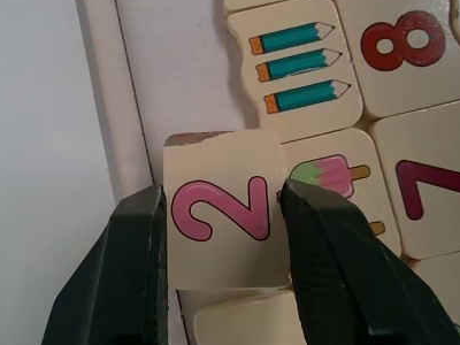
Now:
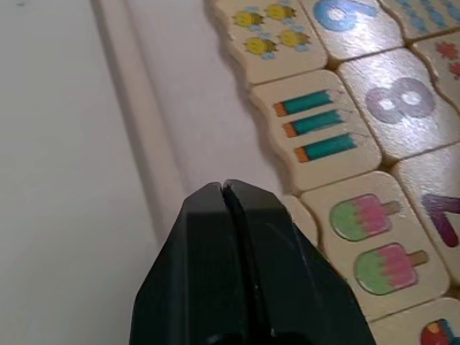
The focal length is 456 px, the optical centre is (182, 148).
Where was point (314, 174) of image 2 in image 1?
[281, 128]
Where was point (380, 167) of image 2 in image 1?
[357, 124]
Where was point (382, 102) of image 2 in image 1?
[380, 43]
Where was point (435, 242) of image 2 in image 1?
[397, 212]
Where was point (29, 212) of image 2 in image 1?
out of view
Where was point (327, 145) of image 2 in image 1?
[302, 94]
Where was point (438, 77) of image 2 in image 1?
out of view
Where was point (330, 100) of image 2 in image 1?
[318, 37]
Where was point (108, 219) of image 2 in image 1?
[63, 157]
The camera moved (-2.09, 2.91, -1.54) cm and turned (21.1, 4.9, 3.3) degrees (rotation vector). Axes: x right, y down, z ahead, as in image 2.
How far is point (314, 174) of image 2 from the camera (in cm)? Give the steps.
Same point in image 1: (281, 128)
Lens distortion: small
With the camera's turn undone = (281, 128) rotated by (-21.1, -4.9, -3.3) degrees = (248, 295)
Parallax in y = 295 − 174 = 121 px
Pixels from centre = 295 − 148 = 147 px
Depth = (focal length × move down − pixels from centre × move ahead) / parallax = (456 × 2.91 − 147 × (-1.54)) / 121 = (1326.96 − (-226.38)) / 121 = 1553.34 / 121 = 12.8 cm
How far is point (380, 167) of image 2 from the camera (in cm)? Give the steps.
Same point in image 1: (357, 124)
Lens distortion: small
With the camera's turn undone = (357, 124) rotated by (-21.1, -4.9, -3.3) degrees = (323, 286)
Parallax in y = 286 − 167 = 119 px
Pixels from centre = 286 − 148 = 138 px
Depth = (focal length × move down − pixels from centre × move ahead) / parallax = (456 × 2.91 − 138 × (-1.54)) / 119 = (1326.96 − (-212.52)) / 119 = 1539.48 / 119 = 12.9 cm
